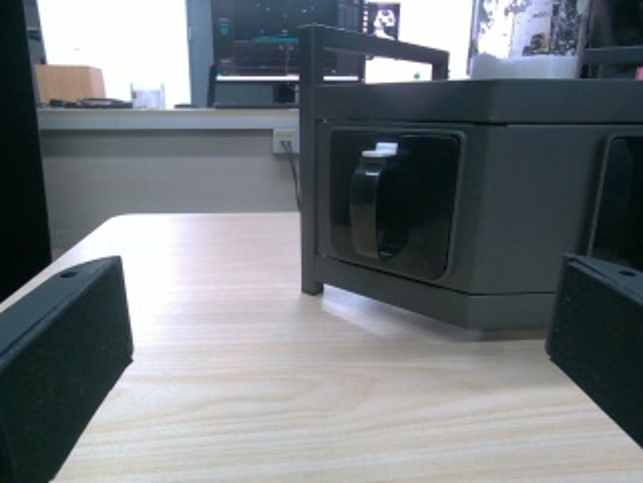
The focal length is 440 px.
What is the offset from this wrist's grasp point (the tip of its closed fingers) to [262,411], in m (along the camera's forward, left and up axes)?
(0.062, 0.027, -0.062)

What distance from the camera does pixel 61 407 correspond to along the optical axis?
0.066 meters

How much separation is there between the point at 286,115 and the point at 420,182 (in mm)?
1366

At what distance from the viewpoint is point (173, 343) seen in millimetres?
220

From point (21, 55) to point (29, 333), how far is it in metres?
1.381

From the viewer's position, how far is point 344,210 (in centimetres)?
24.7

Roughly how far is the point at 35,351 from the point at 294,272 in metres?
0.265

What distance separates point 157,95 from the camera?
154.1 centimetres

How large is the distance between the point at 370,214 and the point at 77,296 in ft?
0.504

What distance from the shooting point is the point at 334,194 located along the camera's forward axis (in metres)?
0.250

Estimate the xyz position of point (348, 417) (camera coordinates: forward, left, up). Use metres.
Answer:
(0.175, -0.011, -0.070)

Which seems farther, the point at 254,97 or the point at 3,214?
the point at 254,97

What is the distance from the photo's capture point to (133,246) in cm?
36.6

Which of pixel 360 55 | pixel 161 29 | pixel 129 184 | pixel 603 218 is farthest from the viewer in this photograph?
pixel 161 29

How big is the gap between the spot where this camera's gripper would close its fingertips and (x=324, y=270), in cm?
15.9

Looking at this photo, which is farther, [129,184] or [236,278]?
[129,184]

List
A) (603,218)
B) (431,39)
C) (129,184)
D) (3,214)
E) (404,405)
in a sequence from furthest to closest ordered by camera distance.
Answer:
(431,39) > (129,184) > (3,214) > (603,218) > (404,405)

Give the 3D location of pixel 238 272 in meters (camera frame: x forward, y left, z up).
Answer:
(0.319, 0.062, -0.023)

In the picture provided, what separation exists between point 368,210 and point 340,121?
59 millimetres

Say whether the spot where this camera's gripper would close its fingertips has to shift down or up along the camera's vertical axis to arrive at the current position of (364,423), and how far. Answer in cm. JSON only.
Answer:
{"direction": "down", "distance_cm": 6.5}

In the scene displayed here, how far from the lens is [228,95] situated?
1945 mm

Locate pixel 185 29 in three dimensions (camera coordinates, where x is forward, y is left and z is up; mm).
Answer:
(3672, 1172, 1830)

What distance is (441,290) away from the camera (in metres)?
0.227

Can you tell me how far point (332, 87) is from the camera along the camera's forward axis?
0.235 meters

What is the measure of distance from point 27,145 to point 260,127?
70.6 centimetres

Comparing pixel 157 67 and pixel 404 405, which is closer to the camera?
pixel 404 405

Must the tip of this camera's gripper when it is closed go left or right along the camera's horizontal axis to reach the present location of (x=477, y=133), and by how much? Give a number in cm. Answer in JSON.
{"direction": "right", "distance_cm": 6.5}
